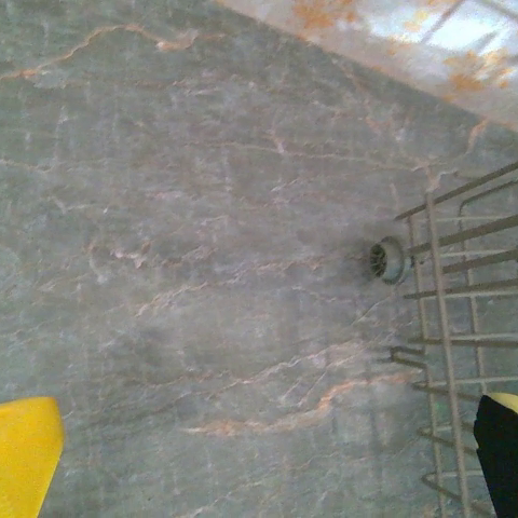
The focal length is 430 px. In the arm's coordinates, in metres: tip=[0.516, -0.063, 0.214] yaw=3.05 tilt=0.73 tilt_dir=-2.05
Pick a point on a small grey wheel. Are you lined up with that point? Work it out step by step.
Small grey wheel: pixel (390, 263)
Spot straight below the gripper: (173, 375)
Error right in the image ≈ 0.141 m
Error up in the image ≈ 0.074 m
Image right, in the arm's axes = (cos(yaw), sin(yaw)) = (cos(3.05), sin(3.05)) = (-0.996, 0.091)
Image up, in the arm's axes = (-sin(yaw), cos(yaw)) = (-0.091, -0.996)
Move = error right * image right + error up * image up = 0.141 * (-0.996, 0.091) + 0.074 * (-0.091, -0.996) = (-0.147, -0.061) m
Goal = tip + move = (0.516, -0.063) + (-0.147, -0.061) = (0.369, -0.124) m
Distance to move = sqrt((-0.147)^2 + (-0.061)^2) = 0.159 m
Lined up (within 0.02 m)? 0.159 >= 0.02, so no
